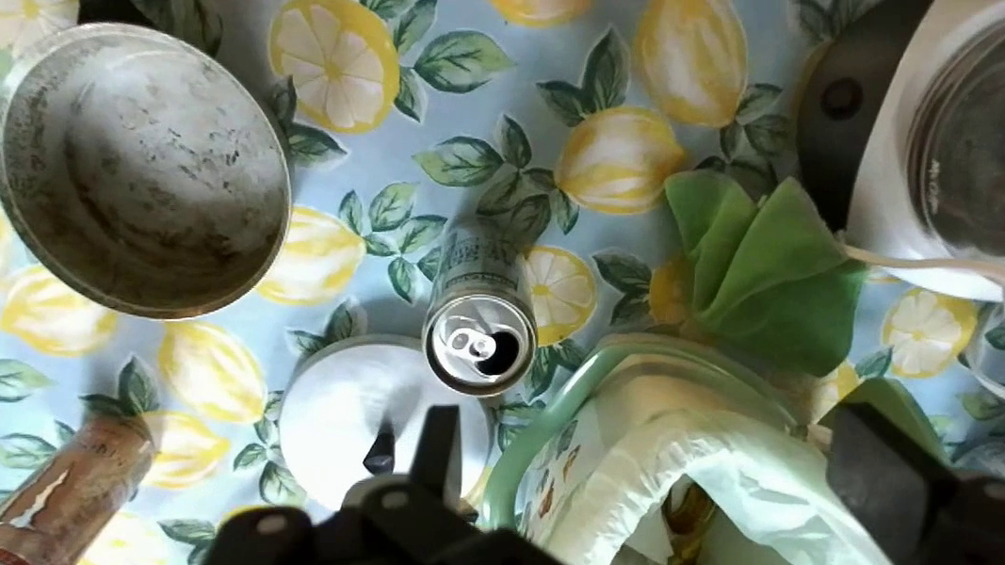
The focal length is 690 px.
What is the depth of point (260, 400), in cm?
50.7
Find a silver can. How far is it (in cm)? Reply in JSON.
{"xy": [480, 311], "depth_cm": 32.3}
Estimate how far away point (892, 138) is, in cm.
40.0
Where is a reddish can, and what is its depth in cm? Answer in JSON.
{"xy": [56, 519], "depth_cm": 40.7}
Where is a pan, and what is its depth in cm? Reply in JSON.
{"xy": [140, 169], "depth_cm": 43.3}
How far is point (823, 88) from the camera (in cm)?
41.7
